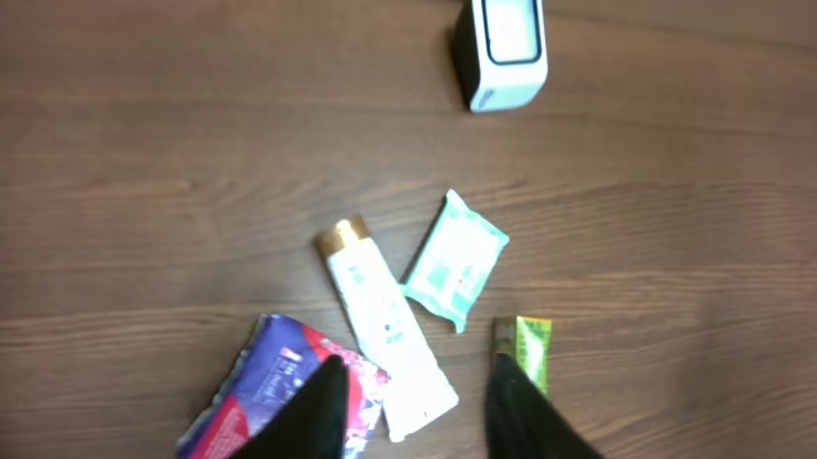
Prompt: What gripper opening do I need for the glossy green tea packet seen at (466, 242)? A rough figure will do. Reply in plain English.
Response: To grasp the glossy green tea packet seen at (466, 242), the gripper must open about 8 centimeters.

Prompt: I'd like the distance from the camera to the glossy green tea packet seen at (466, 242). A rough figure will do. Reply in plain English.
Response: Seen from the camera, the glossy green tea packet seen at (466, 242) lies at a depth of 45 centimeters.

